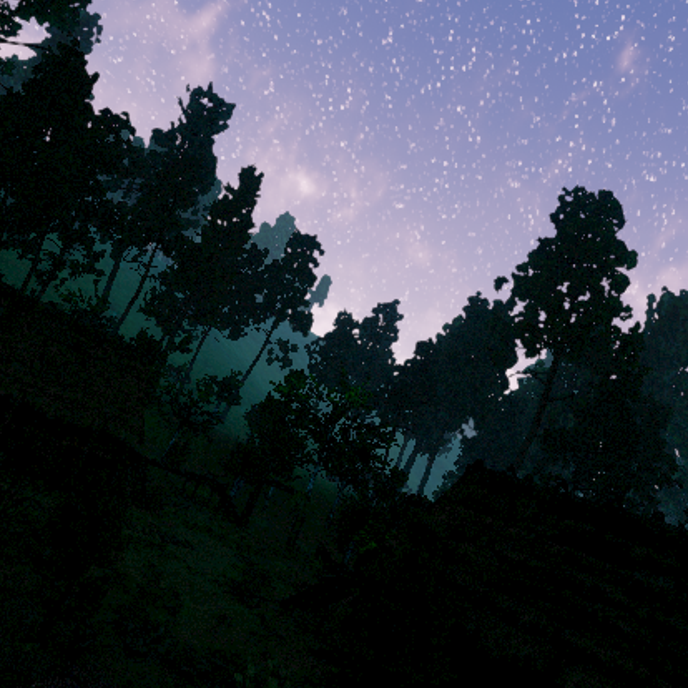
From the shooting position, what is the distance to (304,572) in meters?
30.5

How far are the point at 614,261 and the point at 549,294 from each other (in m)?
9.14

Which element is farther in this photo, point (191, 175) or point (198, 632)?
point (191, 175)

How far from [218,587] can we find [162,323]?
48.1 meters

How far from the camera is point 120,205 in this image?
218 feet

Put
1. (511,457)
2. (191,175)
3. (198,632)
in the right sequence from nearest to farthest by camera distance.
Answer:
(198,632), (191,175), (511,457)

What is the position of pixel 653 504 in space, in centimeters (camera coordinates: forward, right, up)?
(6925, 3782, -1949)

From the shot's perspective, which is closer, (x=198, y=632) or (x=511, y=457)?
(x=198, y=632)

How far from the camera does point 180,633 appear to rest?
1639cm

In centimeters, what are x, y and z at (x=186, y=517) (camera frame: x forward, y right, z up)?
(2996, -888, -971)

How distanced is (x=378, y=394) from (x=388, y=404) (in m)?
2.50

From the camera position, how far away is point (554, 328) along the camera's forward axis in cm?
6801

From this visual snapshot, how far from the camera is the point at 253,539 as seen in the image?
1349 inches

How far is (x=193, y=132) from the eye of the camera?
2982 inches

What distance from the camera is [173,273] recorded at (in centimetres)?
6396

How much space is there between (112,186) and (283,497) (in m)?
48.9

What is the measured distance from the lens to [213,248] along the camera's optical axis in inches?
2589

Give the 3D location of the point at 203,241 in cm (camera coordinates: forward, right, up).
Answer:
(6544, -1778, 1295)

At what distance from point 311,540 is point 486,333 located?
46862 millimetres

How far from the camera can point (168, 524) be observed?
2717 cm

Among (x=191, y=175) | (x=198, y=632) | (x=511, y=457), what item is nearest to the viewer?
(x=198, y=632)

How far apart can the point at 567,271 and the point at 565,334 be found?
27.0 ft
